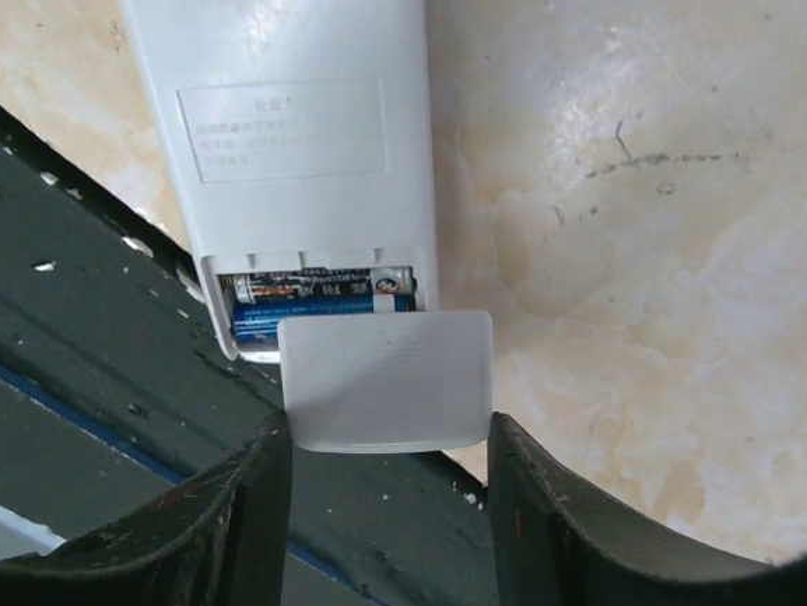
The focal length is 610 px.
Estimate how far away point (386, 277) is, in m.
0.134
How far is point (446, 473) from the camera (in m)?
0.190
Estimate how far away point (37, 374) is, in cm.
17.3
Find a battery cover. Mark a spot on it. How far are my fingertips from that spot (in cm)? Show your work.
Where the fingertips would meet: at (393, 423), depth ≈ 14.9 cm
Battery cover: at (386, 371), depth ≈ 13.7 cm
Forward = object depth - fingertip depth = 13.7 - 14.9 = -1.2 cm
Right of the fingertips ≈ -0.1 cm
Down from the fingertips ≈ -1.3 cm
Straight-line distance = √(forward² + right² + down²) = √((-1.2)² + (-0.1)² + (-1.3)²) = 1.8 cm
